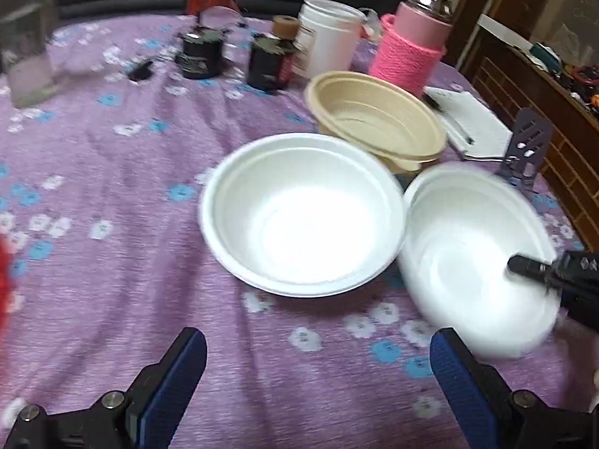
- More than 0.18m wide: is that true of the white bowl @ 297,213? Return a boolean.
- False
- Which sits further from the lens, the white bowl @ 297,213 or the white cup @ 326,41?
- The white cup.
